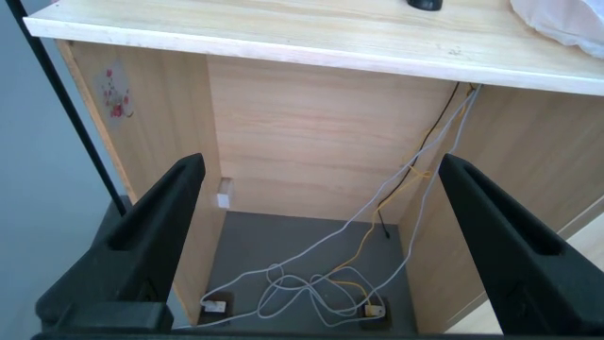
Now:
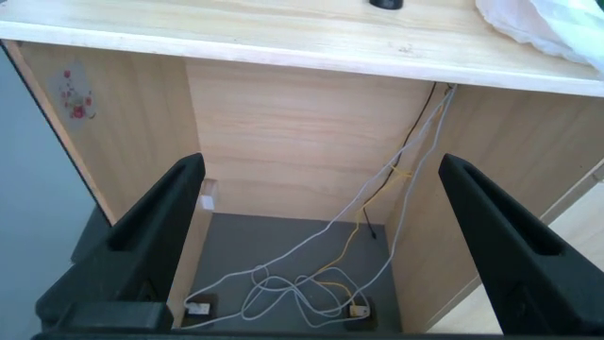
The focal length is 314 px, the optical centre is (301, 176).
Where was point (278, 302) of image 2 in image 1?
[294, 301]
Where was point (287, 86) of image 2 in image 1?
[308, 85]
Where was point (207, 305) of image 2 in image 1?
[223, 303]
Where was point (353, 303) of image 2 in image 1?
[369, 303]
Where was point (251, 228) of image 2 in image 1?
[266, 226]
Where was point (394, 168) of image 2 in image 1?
[411, 169]
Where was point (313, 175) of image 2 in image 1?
[330, 174]
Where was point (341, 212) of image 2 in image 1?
[358, 212]
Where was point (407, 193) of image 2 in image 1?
[424, 193]
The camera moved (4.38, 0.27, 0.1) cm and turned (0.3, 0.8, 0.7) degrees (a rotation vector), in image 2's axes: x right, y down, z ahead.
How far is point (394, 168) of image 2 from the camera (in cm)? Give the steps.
Same point in image 1: (411, 169)
Lens distortion: small
Corrected for the turn = (411, 169) rotated by (-0.3, -0.8, -0.7) degrees = (406, 169)
Parallax in x = 406 - 394 = 12 px
Pixels from centre = 406 - 301 = 105 px
Depth = (focal length * move right - pixels from centre * move ahead) / parallax = (314 * 4.38 - 105 * 0.1) / 12 = (1375.32 - 10.5) / 12 = 1364.82 / 12 = 113.7 cm
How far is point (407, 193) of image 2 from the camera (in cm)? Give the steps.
Same point in image 1: (424, 193)
Lens distortion: small
Corrected for the turn = (424, 193) rotated by (-0.3, -0.8, -0.7) degrees = (419, 193)
Parallax in x = 419 - 407 = 12 px
Pixels from centre = 419 - 301 = 118 px
Depth = (focal length * move right - pixels from centre * move ahead) / parallax = (314 * 4.38 - 118 * 0.1) / 12 = (1375.32 - 11.8) / 12 = 1363.52 / 12 = 113.6 cm
